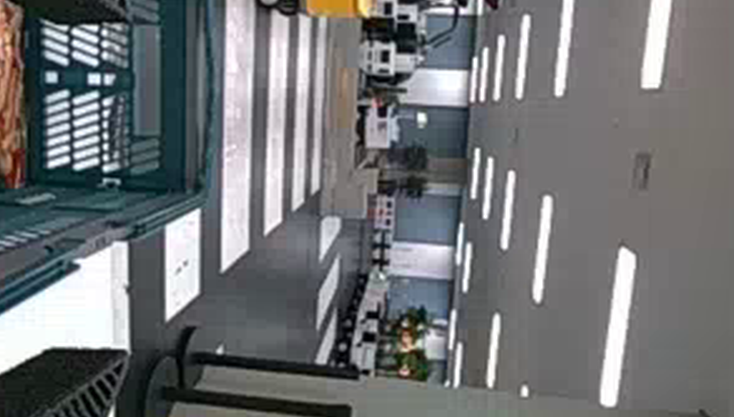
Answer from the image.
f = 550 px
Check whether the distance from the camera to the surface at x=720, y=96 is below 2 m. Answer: nope
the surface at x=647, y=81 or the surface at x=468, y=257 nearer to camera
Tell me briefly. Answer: The surface at x=647, y=81 sits closer.
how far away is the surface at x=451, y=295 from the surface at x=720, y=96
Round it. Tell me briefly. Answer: Straight line: 11.3 m.
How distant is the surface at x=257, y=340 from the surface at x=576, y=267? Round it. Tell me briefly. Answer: 3.0 m
